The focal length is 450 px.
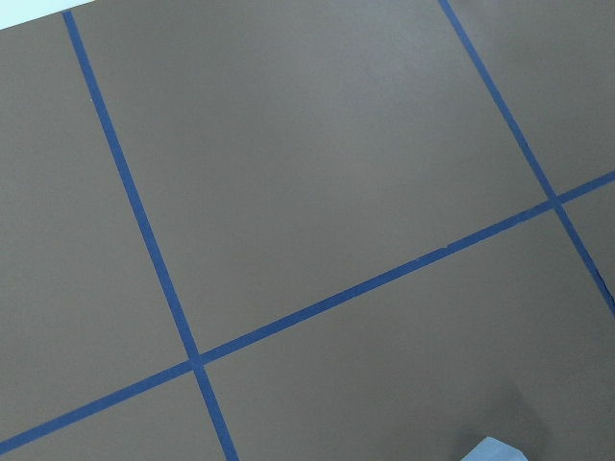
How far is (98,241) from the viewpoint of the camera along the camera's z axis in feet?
1.41

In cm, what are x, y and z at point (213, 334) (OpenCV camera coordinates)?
(-8.8, 9.7, 42.1)

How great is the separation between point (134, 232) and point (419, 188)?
0.29 meters

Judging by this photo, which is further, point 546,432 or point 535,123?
point 535,123

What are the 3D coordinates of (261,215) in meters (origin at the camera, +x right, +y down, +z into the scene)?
(-0.046, -0.017, 0.448)

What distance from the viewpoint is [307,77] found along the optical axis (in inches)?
19.05

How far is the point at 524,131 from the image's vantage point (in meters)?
0.49

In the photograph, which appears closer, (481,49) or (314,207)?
(314,207)

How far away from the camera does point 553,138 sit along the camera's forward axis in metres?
0.49

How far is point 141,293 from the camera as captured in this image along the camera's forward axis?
1.387 ft

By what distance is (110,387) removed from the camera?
0.40 m

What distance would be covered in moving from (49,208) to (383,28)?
1.320ft

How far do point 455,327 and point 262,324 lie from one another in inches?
7.46

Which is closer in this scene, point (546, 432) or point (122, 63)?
point (546, 432)

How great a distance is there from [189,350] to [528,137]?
1.379ft

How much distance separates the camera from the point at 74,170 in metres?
0.44

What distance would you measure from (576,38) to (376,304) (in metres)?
0.40

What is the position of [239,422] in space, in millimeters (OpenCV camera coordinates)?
(-62, 173, 407)

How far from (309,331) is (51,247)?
25.9 cm

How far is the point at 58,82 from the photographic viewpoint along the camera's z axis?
459mm

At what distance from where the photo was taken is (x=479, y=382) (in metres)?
0.43

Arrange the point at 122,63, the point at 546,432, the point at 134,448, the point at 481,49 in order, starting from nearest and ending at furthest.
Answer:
the point at 134,448
the point at 546,432
the point at 122,63
the point at 481,49

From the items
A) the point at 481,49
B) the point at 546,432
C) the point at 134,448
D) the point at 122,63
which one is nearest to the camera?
the point at 134,448
